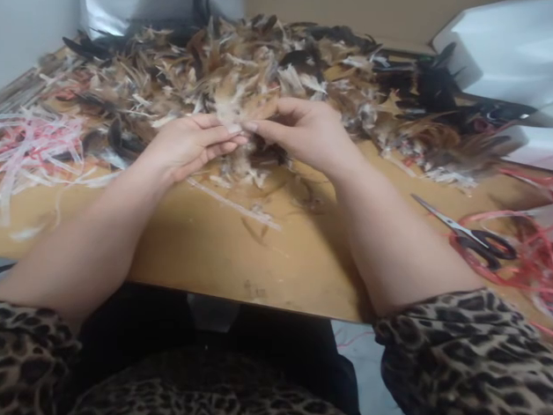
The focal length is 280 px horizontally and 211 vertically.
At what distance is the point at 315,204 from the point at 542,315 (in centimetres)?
27.3

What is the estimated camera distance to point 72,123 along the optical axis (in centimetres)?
32.1

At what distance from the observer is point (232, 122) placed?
0.285 metres

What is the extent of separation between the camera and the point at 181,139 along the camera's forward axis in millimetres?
259

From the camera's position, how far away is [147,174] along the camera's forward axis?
24.3cm

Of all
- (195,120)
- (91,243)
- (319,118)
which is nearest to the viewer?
(91,243)

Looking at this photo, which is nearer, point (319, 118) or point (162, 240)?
point (319, 118)

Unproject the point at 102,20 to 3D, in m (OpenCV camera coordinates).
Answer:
(-0.298, -0.436, 0.390)

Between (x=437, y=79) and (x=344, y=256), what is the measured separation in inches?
21.44

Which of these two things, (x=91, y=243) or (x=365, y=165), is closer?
(x=91, y=243)

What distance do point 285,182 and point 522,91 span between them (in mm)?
544

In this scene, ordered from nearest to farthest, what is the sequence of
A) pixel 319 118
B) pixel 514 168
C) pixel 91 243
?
pixel 91 243 < pixel 319 118 < pixel 514 168

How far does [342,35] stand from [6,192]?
2.402 ft

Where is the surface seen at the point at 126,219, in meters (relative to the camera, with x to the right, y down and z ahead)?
(-0.138, 0.016, 0.237)

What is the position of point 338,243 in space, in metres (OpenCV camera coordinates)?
(0.068, 0.054, 0.359)

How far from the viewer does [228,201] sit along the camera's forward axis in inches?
13.64

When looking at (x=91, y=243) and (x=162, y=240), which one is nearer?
(x=91, y=243)

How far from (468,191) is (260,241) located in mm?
328

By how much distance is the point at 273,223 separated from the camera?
349 mm

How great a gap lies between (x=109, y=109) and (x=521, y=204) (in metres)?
0.636

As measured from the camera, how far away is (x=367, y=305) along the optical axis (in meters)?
0.333

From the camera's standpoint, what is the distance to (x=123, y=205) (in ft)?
0.756

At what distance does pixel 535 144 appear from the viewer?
19.19 inches
